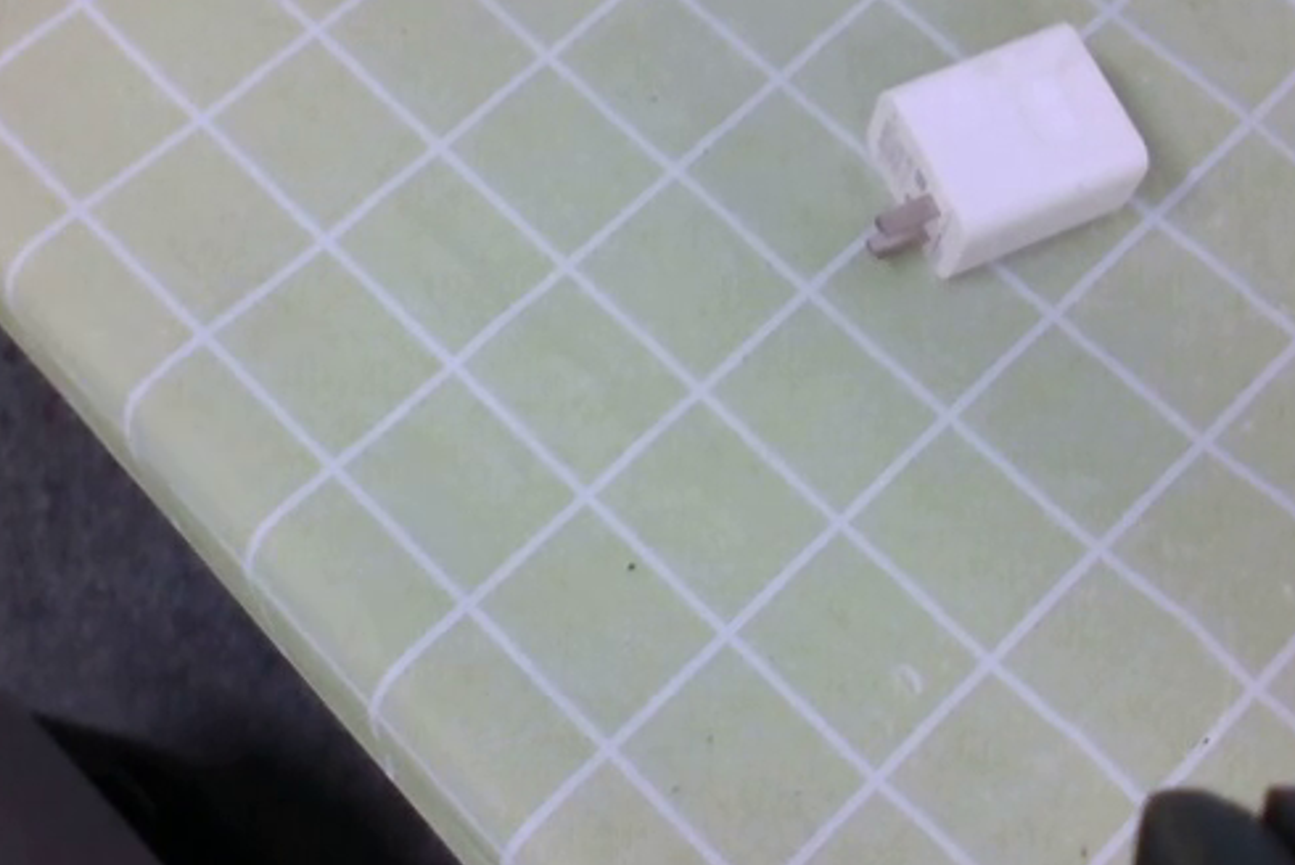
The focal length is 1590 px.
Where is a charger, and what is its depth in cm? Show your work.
Position in the image: (1013, 149)
Opposite edges: (955, 65), (1027, 244)
Size in pixels = √((1027 - 955)² + (244 - 65)²) = 193 px
Physical size ≈ 4.8 cm
Depth = focal length · physical size / size in pixels = 1590 · 4.8 / 193 = 39.5 cm
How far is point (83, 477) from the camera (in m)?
1.086
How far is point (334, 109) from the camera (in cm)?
41.9
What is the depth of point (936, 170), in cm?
38.4
